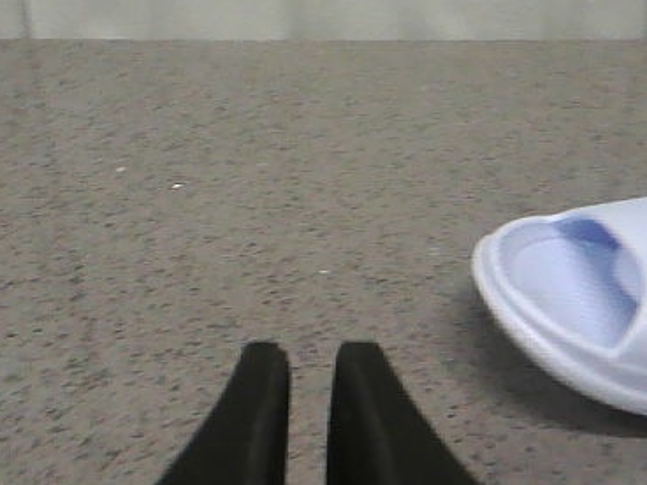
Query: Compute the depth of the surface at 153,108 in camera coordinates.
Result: 50.1 centimetres.
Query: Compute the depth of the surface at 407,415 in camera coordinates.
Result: 9.5 centimetres.
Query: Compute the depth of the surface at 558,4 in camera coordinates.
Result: 60.6 centimetres.
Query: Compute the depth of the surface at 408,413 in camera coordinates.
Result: 9.5 centimetres.
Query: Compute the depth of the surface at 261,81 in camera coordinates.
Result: 53.7 centimetres.
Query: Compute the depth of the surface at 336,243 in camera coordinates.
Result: 38.7 centimetres.
